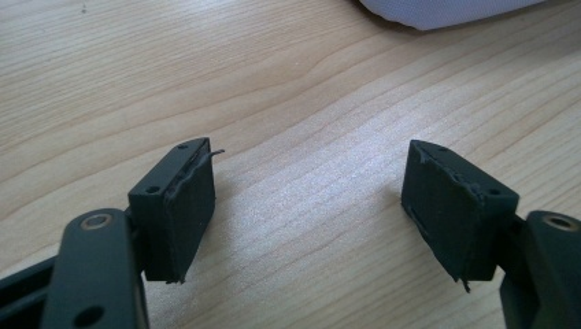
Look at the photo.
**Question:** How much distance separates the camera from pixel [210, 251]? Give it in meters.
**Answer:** The camera is 0.098 meters from pixel [210, 251].

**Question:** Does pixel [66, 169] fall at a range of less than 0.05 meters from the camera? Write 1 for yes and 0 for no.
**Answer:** 0

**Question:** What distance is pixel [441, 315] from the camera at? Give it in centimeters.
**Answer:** Roughly 9.0 centimeters from the viewpoint.

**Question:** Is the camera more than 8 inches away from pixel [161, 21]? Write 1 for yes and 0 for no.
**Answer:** 0

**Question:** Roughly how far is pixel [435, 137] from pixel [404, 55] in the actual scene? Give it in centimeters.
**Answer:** That's roughly 4.5 centimeters.

